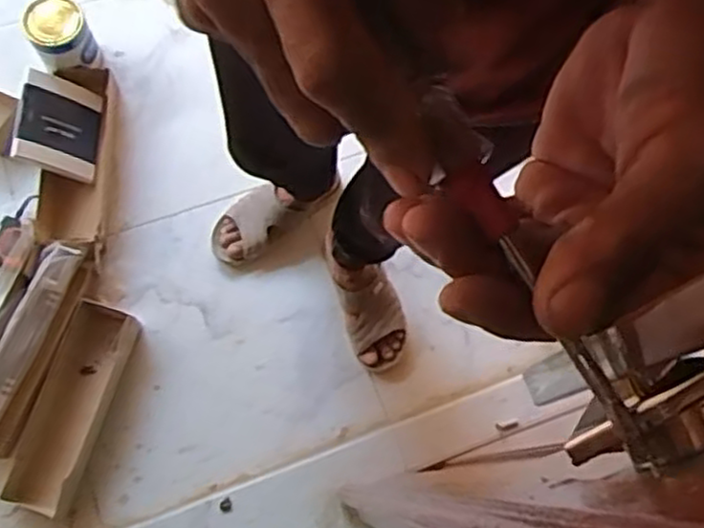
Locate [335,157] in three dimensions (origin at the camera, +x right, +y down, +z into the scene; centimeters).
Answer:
(-2.6, -16.4, 112.3)

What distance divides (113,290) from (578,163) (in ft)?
3.632

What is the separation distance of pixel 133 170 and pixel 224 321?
323mm

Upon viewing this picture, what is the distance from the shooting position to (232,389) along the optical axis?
4.121 ft

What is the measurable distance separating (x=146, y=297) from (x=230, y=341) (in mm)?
164

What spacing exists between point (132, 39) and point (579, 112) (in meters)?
1.301

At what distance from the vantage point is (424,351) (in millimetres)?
1280

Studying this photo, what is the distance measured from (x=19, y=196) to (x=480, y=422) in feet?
3.038

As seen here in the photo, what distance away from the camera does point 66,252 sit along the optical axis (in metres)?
1.249

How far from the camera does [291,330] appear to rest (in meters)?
1.282

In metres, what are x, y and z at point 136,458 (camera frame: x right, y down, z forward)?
(-0.359, 0.324, 1.208)

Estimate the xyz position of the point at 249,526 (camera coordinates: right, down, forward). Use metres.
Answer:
(-0.165, 0.422, 1.170)

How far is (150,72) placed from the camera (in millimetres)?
1388

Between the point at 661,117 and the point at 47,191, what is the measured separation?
49.78 inches

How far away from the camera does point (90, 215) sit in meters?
1.282

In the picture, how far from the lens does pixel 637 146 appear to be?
0.213m

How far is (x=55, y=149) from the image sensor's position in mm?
1282

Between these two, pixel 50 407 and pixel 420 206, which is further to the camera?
pixel 50 407

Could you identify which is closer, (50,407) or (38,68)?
(50,407)

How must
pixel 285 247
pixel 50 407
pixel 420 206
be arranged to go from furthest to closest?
1. pixel 285 247
2. pixel 50 407
3. pixel 420 206

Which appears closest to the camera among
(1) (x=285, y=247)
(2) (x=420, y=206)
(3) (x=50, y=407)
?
(2) (x=420, y=206)

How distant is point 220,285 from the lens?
4.288 ft

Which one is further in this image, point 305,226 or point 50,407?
point 305,226
